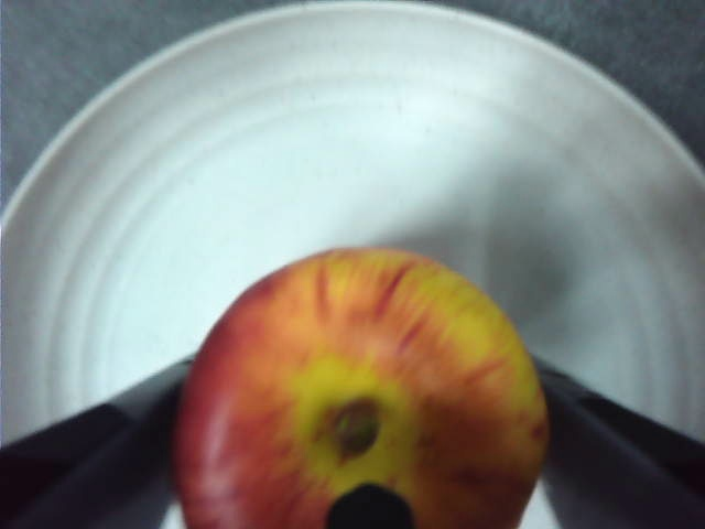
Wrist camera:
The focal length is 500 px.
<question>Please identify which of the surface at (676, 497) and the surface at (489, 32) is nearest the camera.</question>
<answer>The surface at (676, 497).</answer>
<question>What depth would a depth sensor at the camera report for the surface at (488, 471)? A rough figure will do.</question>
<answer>Roughly 8 centimeters.</answer>
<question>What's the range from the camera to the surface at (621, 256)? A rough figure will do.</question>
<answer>Roughly 13 centimeters.</answer>
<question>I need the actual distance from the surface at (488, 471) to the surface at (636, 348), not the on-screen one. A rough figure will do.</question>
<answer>Roughly 7 centimeters.</answer>
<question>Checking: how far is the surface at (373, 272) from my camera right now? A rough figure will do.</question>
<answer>Roughly 9 centimeters.</answer>
